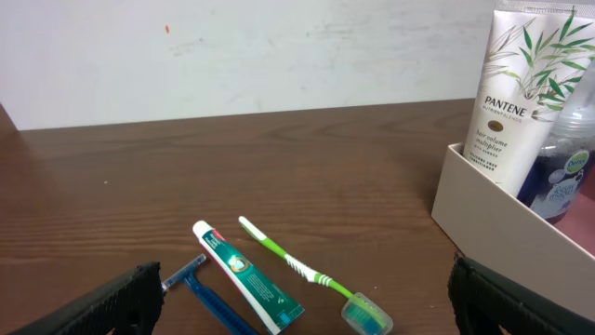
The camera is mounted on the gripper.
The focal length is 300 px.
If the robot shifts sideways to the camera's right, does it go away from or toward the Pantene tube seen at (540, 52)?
toward
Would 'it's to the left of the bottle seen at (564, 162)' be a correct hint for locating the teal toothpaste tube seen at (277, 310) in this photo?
yes
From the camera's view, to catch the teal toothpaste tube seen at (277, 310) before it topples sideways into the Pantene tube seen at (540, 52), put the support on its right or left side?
right
